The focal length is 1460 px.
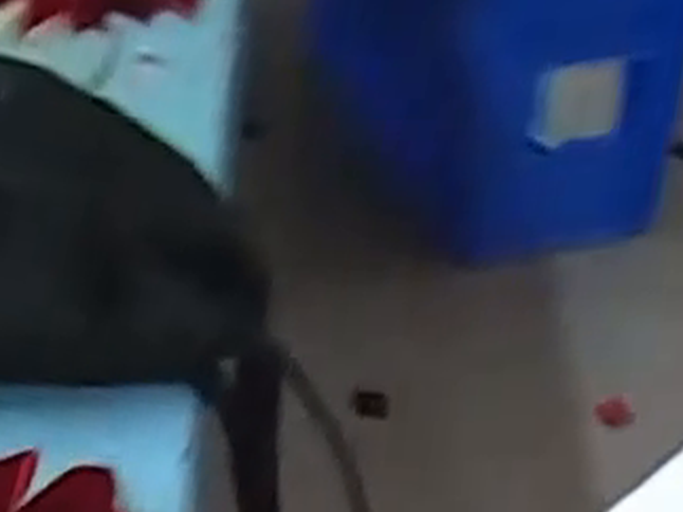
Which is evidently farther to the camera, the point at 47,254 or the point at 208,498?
the point at 208,498

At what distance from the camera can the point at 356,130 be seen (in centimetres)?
142.5

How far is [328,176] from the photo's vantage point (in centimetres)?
143.4

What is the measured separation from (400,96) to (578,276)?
41.3 cm

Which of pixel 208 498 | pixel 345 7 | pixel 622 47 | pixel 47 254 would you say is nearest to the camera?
pixel 47 254

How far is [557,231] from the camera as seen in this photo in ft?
5.407

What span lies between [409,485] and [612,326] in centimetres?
43.5

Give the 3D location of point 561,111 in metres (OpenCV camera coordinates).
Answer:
(0.218, -0.145, 1.512)

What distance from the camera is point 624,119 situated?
1562 mm

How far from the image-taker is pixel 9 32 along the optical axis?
0.693 metres

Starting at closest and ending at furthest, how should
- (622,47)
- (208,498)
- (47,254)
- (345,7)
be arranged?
(47,254) → (208,498) → (345,7) → (622,47)

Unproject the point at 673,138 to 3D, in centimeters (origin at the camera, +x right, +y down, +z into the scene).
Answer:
(36.2, -12.9, 167.6)

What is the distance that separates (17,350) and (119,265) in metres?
0.047

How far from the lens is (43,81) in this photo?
548mm

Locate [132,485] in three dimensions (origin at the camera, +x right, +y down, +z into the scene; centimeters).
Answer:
(-7.1, 7.9, 49.2)

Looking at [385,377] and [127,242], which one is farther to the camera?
[385,377]

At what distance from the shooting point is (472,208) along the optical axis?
155.3 centimetres

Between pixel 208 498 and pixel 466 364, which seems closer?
pixel 208 498

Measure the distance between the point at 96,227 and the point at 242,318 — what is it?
66 millimetres

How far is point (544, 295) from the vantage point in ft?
5.600

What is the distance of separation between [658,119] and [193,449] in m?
1.188

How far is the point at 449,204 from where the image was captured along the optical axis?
1.542 metres

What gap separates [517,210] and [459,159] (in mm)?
121
